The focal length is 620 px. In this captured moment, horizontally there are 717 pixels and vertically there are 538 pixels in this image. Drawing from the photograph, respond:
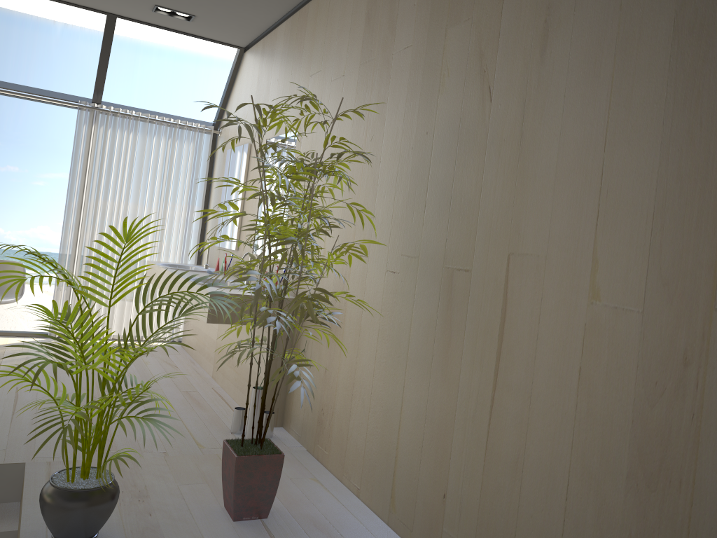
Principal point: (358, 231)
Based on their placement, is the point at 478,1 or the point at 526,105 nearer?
the point at 526,105

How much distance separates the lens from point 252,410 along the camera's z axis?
11.1ft

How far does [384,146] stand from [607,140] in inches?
52.9

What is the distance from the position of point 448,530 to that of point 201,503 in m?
1.03

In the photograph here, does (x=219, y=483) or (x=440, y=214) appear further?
(x=219, y=483)

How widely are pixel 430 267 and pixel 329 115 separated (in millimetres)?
1471

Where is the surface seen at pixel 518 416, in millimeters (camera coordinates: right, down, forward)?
(509, 587, 1971)

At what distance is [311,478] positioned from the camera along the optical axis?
2965mm

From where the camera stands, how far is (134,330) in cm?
569

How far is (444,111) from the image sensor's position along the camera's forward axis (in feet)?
8.39

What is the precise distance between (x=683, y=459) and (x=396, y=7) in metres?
2.34

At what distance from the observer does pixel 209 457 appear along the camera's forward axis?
308 cm

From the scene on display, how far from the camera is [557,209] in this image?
75.8 inches

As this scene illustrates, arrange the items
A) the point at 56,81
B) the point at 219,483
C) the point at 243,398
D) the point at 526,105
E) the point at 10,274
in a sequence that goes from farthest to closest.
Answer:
1. the point at 56,81
2. the point at 10,274
3. the point at 243,398
4. the point at 219,483
5. the point at 526,105

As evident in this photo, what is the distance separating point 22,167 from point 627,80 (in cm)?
1526

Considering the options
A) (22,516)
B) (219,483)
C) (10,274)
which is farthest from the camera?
(10,274)

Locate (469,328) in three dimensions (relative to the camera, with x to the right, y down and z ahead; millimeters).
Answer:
(402, 351, 2244)

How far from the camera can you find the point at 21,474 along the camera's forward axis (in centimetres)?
274

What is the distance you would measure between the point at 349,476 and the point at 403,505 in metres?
0.48

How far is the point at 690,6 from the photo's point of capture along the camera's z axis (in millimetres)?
1595

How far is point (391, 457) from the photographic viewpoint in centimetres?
261

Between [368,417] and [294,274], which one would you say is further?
[368,417]

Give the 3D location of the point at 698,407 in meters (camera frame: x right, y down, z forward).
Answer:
(0.80, 0.41, 1.45)
